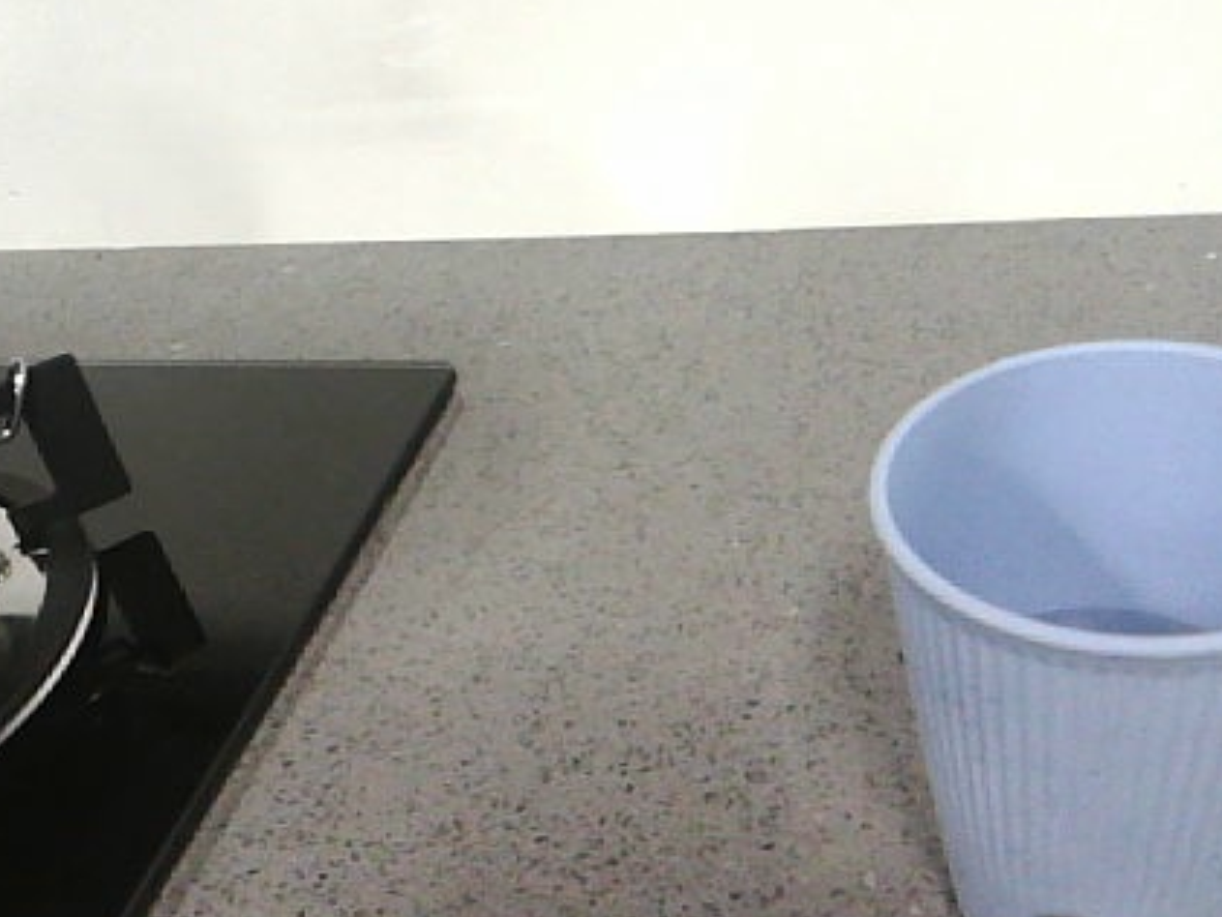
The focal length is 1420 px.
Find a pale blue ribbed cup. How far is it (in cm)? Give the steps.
Pixel: (1145, 538)
Opposite edges: (961, 908), (1213, 350)
Apparent span = √((1213 - 961)² + (908 - 350)²) = 612 px
Physical span ≈ 11.6 cm
Depth = focal length · physical span / apparent span = 1420 · 11.6 / 612 = 26.9 cm
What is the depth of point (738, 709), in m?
0.358
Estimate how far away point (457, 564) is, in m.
0.422
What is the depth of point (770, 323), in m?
0.494
